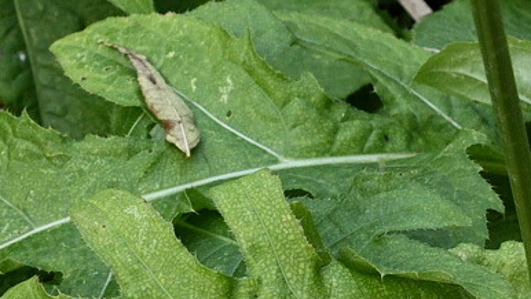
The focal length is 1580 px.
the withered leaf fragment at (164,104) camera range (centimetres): 44.6
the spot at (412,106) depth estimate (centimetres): 46.7
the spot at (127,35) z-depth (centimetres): 45.3
